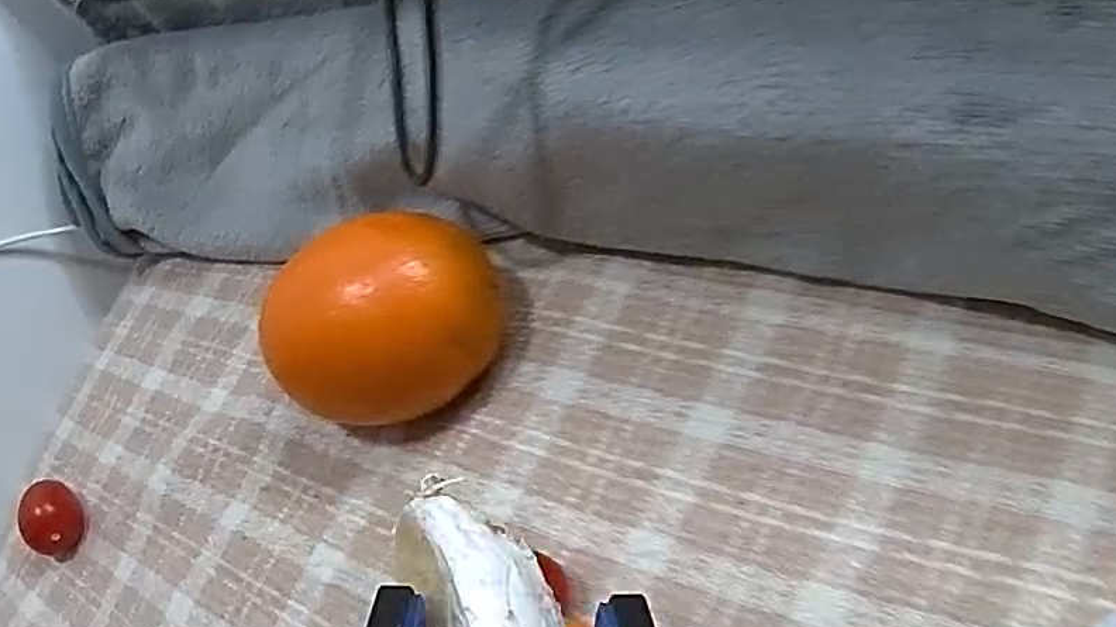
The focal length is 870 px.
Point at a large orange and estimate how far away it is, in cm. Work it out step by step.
Location: (379, 319)
Edge pixels: (261, 349), (500, 289)
Size in the image = √((500 - 261)² + (349 - 289)²) = 246 px
Real size ≈ 7.5 cm
Depth = focal length × real size / size in the image = 870 × 7.5 / 246 = 26.5 cm
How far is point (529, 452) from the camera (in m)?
0.254
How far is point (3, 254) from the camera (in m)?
0.389
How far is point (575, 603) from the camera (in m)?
0.225
